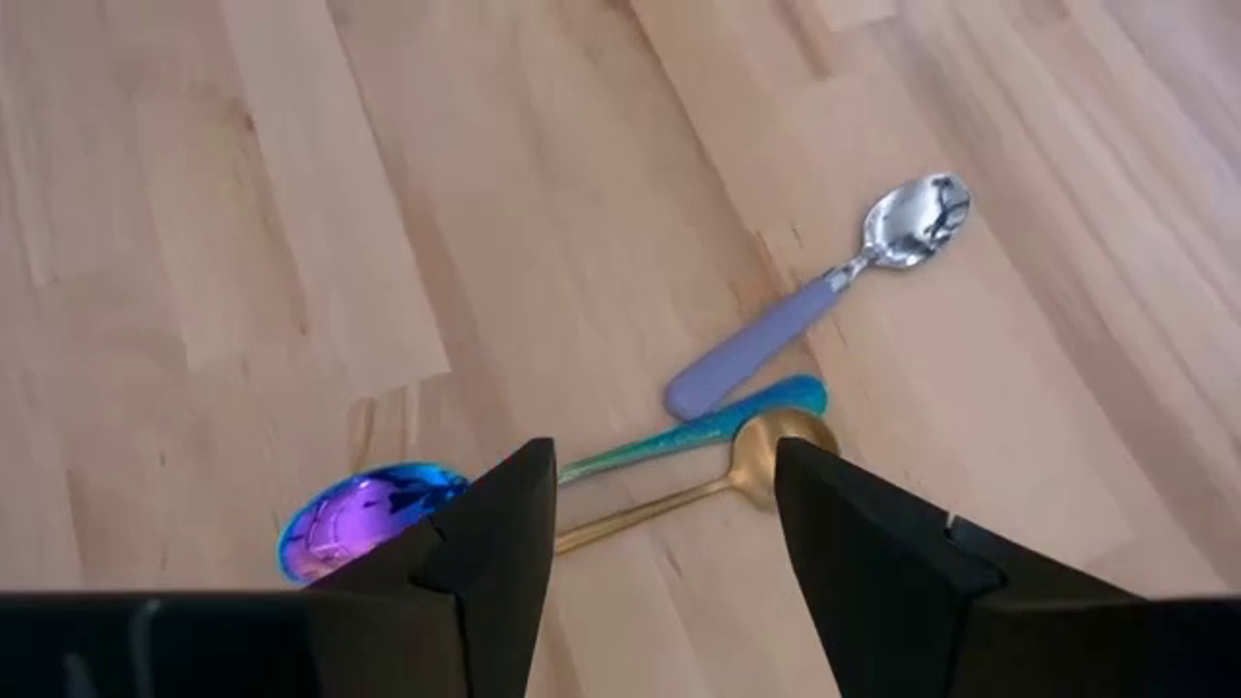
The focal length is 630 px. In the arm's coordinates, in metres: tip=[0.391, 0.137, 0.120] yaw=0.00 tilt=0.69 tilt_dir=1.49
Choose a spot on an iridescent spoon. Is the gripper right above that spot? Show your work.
Iridescent spoon: at (369, 522)
Going straight down, the gripper lands at: (620, 518)
Gap right in the picture ≈ -0.083 m
Gap up in the picture ≈ -0.004 m
Picture right, in the arm's axes = (cos(yaw), sin(yaw)) = (cos(0.00), sin(0.00)) = (1.000, 0.000)
Picture up, in the arm's axes = (-sin(yaw), cos(yaw)) = (0.000, 1.000)
Move = gap right · picture right + gap up · picture up = -0.083 · (1.000, 0.000) + (-0.004) · (0.000, 1.000) = (-0.083, -0.004) m
Goal = tip + move = (0.391, 0.137) + (-0.083, -0.004) = (0.308, 0.133) m
Length of the move = √((-0.083)² + (-0.004)²) = 0.083 m
Lined up (within 0.02 m)? 0.083 ≥ 0.02, so no
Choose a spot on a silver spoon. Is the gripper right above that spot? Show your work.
Silver spoon: at (912, 220)
Going straight down, the gripper lands at: (620, 518)
Gap right in the picture ≈ 0.124 m
Gap up in the picture ≈ 0.123 m
Picture right, in the arm's axes = (cos(yaw), sin(yaw)) = (cos(0.00), sin(0.00)) = (1.000, 0.000)
Picture up, in the arm's axes = (-sin(yaw), cos(yaw)) = (0.000, 1.000)
Move = gap right · picture right + gap up · picture up = 0.124 · (1.000, 0.000) + 0.123 · (0.000, 1.000) = (0.124, 0.123) m
Goal = tip + move = (0.391, 0.137) + (0.124, 0.123) = (0.515, 0.260) m
Length of the move = √(0.124² + 0.123²) = 0.175 m
Lined up (within 0.02 m)? 0.175 ≥ 0.02, so no
